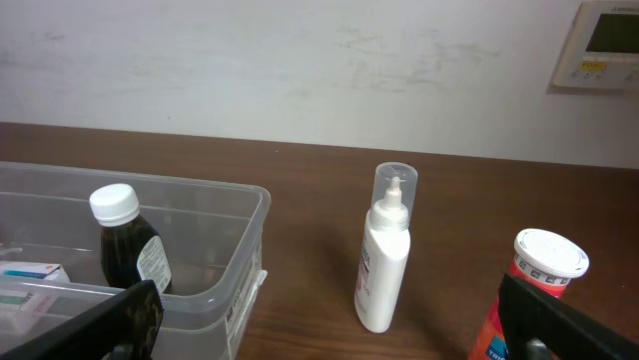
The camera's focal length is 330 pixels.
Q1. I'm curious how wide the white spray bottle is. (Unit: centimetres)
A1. 3.4

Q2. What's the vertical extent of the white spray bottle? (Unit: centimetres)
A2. 12.3

